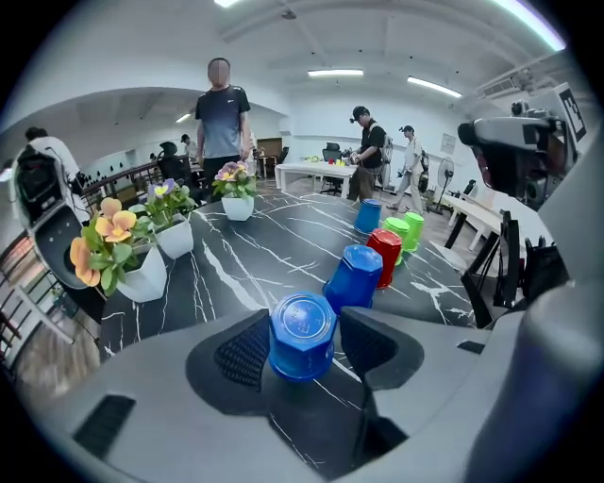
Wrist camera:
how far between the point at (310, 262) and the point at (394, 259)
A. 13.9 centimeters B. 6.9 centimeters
A.

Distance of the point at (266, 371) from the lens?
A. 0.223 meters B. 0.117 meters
B.

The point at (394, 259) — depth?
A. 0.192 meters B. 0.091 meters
A.

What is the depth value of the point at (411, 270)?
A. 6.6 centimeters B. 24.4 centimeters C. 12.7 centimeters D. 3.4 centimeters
B.

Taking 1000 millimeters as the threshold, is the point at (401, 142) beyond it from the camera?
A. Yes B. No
A.

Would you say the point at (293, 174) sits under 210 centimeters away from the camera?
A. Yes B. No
A.

